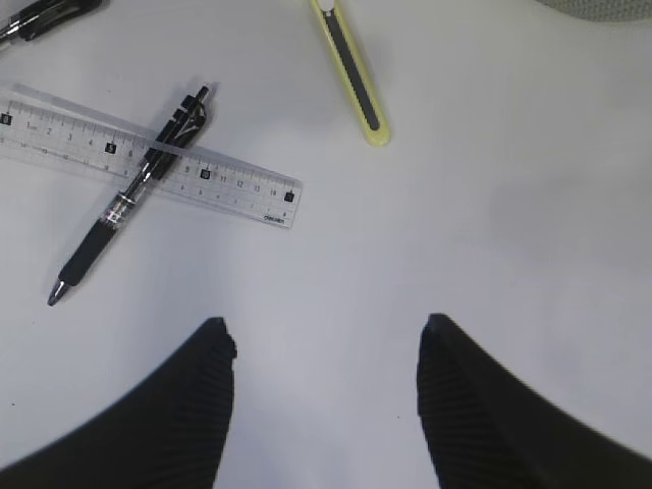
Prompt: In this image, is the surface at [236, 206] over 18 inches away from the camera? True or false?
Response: False

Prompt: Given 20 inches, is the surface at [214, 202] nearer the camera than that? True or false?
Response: True

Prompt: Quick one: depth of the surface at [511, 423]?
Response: ~2.9 inches

